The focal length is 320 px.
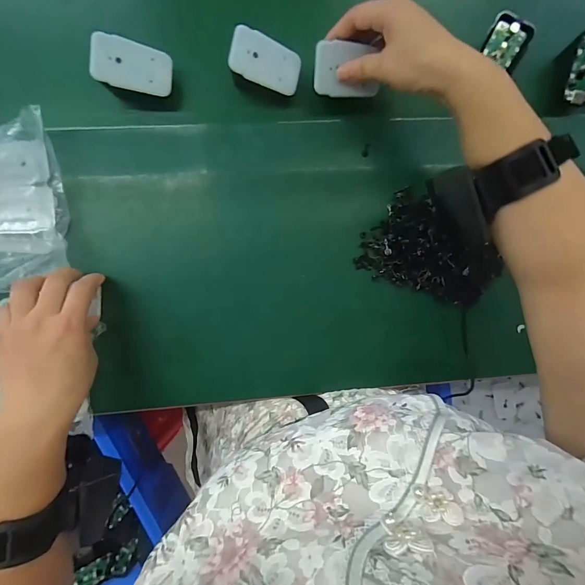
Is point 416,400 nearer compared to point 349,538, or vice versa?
point 349,538

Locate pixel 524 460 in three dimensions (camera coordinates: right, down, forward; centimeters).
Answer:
(13.1, 9.5, 18.0)

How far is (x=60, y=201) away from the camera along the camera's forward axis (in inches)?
12.57

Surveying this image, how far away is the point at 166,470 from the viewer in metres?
0.558

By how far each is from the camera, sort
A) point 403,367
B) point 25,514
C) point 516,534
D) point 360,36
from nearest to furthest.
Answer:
point 516,534, point 25,514, point 360,36, point 403,367

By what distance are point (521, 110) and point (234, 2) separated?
0.636 meters

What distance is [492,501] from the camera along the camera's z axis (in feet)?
0.586

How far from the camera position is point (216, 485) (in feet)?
0.714

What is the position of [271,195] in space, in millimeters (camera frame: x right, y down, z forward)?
(-28, -131, 431)

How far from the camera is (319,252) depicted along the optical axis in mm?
462

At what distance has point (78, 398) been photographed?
0.877 ft

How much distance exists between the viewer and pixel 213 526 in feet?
0.661

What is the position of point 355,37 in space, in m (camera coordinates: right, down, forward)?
(0.060, -0.241, 0.303)

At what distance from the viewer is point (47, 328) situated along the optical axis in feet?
0.844

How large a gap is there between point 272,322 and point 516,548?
34.4 centimetres

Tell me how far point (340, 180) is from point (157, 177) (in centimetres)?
22.9

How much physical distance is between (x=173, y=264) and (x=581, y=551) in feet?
1.292

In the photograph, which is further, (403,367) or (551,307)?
(403,367)

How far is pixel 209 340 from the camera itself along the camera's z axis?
42.3 centimetres

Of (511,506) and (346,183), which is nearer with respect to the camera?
(511,506)

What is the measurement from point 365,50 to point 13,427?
1.423 feet

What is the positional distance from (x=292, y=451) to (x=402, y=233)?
0.247m

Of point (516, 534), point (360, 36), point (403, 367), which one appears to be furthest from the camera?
point (403, 367)
